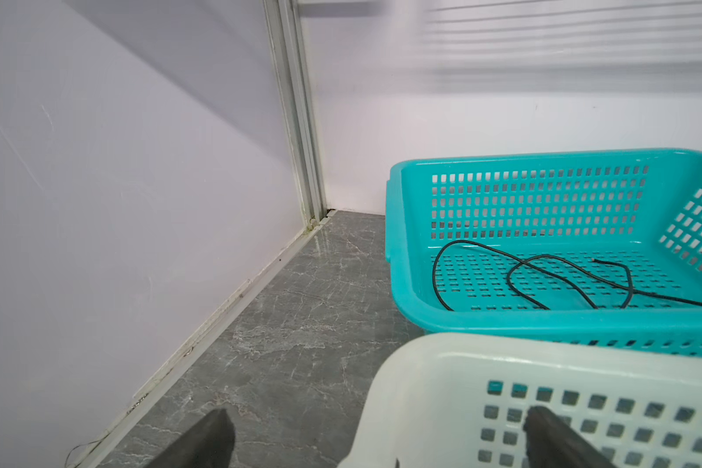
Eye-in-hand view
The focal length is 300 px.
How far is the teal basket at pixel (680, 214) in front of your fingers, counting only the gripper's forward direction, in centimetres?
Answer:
25.6 centimetres
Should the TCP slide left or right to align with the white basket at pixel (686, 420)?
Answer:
right
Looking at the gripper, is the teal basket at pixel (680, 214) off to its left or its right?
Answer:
right
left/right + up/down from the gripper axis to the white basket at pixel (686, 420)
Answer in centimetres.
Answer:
right by 13.5 centimetres / down by 2.7 centimetres
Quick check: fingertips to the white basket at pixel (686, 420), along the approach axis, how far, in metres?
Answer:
0.021 metres
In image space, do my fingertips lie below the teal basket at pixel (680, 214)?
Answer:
yes
